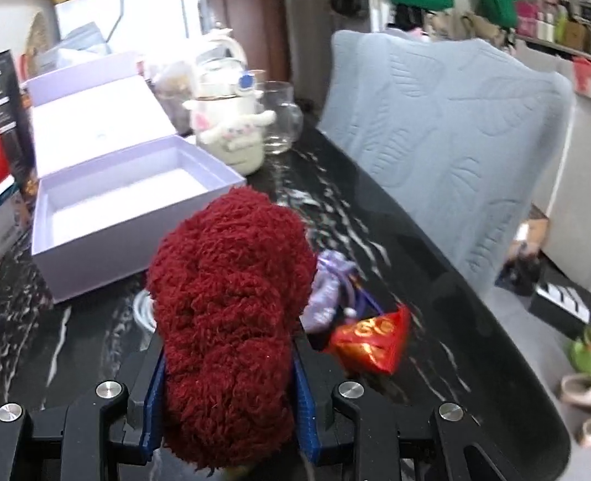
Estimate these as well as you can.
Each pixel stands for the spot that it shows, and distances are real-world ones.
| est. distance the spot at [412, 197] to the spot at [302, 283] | 16.5 inches |
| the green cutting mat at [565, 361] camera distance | green cutting mat not found |
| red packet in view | YES |
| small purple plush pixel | [328, 291] |
